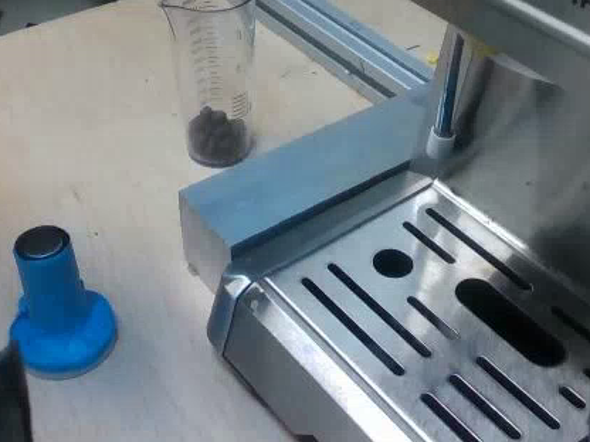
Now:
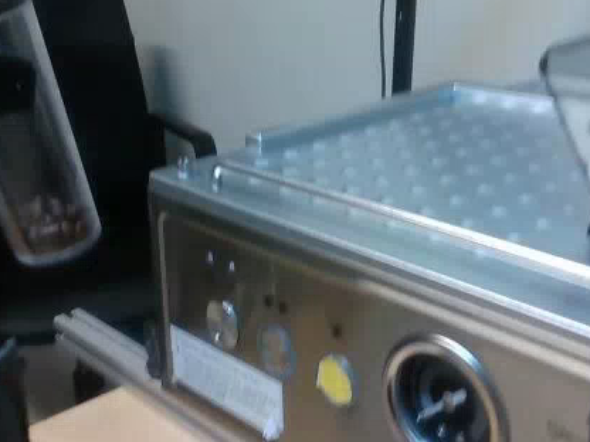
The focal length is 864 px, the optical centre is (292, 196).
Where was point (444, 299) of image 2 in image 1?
out of view
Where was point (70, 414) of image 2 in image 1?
out of view
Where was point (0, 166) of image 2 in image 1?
out of view
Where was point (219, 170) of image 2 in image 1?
out of view
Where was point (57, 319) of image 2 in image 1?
out of view
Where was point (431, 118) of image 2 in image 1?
out of view
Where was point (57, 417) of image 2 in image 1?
[127, 0]
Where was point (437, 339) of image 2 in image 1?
out of view
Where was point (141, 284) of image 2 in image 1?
out of view
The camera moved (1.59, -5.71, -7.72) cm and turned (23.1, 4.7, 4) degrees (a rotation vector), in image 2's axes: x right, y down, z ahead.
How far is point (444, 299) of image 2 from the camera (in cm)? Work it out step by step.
Match in image 1: out of view, so can't triangulate
Depth ≈ 25.0 cm
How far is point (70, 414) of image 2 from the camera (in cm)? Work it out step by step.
Match in image 1: out of view, so can't triangulate
Depth ≈ 77.2 cm
